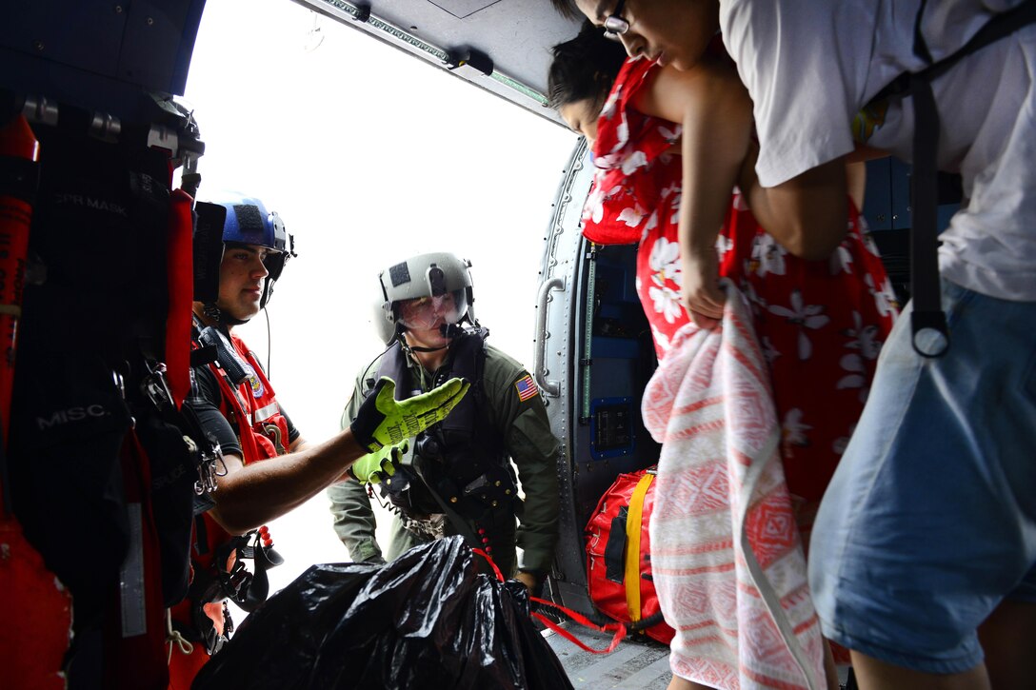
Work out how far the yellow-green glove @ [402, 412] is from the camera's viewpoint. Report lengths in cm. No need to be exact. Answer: I'd say 140cm.
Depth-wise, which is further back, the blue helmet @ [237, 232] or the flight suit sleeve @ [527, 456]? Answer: I think the flight suit sleeve.
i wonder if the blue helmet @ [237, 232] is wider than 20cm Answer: yep
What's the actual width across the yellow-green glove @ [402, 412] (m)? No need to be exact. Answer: It measures about 0.12m.
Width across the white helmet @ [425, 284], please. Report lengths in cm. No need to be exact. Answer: Just about 26cm.
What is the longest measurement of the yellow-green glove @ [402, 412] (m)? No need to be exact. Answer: It comes to about 0.22m.
